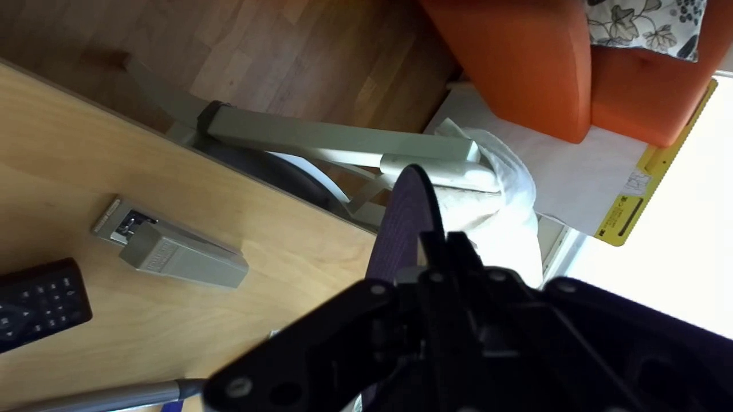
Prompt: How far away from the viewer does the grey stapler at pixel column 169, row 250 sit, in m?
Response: 0.345 metres

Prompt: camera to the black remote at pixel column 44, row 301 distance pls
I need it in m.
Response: 0.325 metres

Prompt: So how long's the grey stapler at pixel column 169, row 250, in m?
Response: 0.139 metres

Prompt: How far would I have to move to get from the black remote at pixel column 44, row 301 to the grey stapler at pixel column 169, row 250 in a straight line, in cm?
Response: 9.6 centimetres

